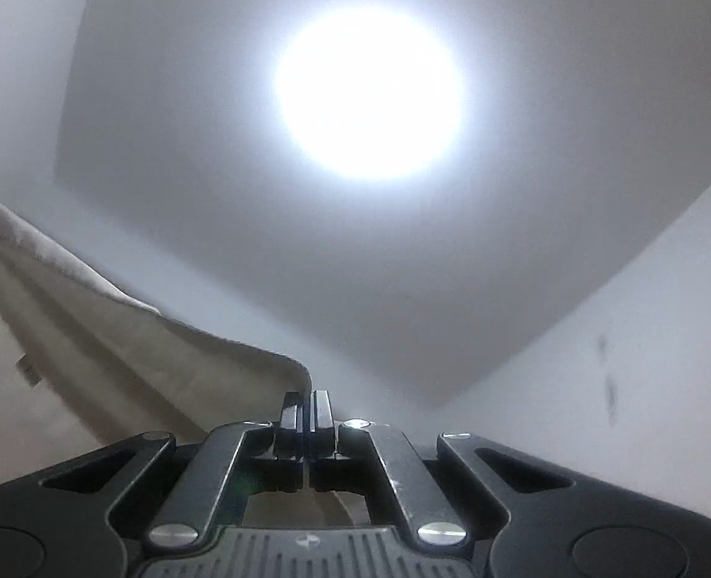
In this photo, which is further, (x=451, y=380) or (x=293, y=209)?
(x=451, y=380)

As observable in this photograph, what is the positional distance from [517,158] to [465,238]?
0.413m

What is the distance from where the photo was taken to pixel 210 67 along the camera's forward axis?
66.89 inches

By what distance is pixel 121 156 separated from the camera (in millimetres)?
2053

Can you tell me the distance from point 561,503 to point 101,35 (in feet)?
7.685

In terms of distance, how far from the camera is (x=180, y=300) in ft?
7.654

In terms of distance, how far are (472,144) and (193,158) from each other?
1.225 metres

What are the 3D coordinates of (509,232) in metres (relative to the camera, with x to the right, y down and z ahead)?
(0.641, -0.231, 1.834)

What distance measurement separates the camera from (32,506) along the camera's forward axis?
0.181 feet

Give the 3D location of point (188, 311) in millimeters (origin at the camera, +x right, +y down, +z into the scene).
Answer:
(-874, 120, 2317)

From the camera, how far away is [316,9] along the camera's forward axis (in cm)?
148.7

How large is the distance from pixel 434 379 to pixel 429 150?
122.8 centimetres

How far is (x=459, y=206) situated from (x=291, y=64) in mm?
872

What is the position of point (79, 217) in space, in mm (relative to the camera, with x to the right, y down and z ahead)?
(-1573, -419, 2291)

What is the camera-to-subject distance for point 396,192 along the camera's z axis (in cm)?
185.7

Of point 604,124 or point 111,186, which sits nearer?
point 604,124

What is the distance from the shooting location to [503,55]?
143.3 cm

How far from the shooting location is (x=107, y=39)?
1.679m

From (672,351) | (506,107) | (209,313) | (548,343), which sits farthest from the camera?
(209,313)

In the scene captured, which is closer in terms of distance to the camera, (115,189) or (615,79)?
(615,79)

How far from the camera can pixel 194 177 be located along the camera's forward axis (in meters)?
2.033

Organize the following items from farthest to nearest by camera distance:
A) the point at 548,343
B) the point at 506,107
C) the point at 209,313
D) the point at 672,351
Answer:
the point at 209,313 > the point at 548,343 > the point at 506,107 > the point at 672,351

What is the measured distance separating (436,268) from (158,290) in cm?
143.0
